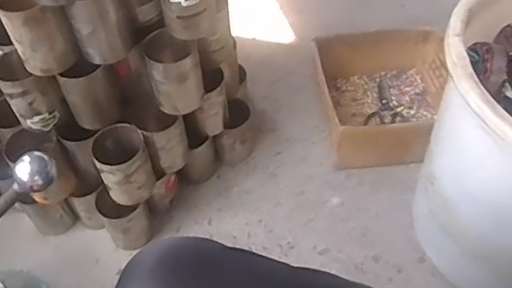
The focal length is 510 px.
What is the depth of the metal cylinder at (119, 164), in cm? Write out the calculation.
Edges: (110, 125), (137, 205)
Physical size ~ 15.3 cm
Size in pixels = sqrt((137 - 110)**2 + (205 - 125)**2) = 84 px
Depth = focal length * physical size / size in pixels = 510 * 15.3 / 84 = 92.9 cm
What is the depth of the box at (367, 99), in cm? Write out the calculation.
Edges: (380, 30), (380, 167)
Physical size ~ 32.0 cm
Size in pixels = 167 - 30 = 137 px
Depth = focal length * physical size / size in pixels = 510 * 32.0 / 137 = 119.1 cm
